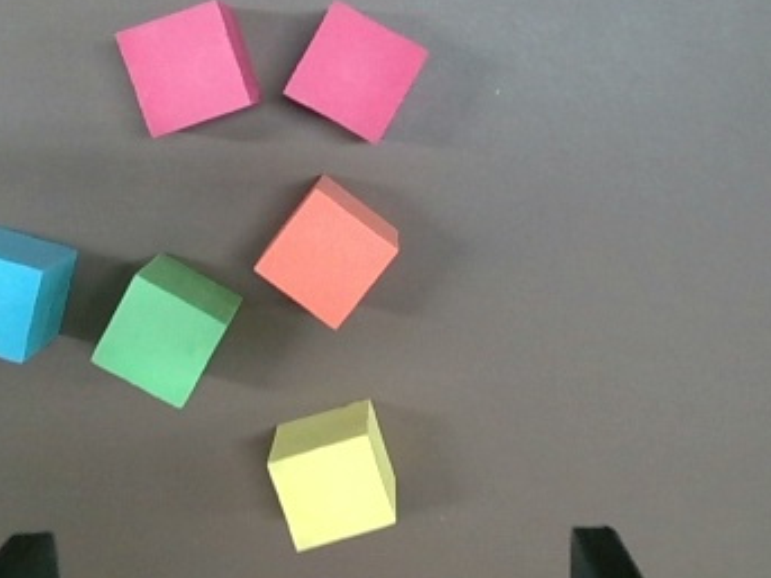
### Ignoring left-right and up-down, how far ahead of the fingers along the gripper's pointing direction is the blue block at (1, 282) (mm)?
334

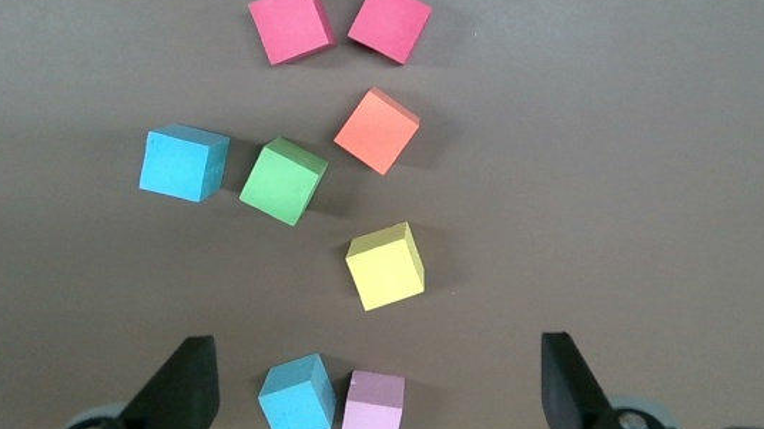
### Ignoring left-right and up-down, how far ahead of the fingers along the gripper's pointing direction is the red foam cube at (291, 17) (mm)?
365

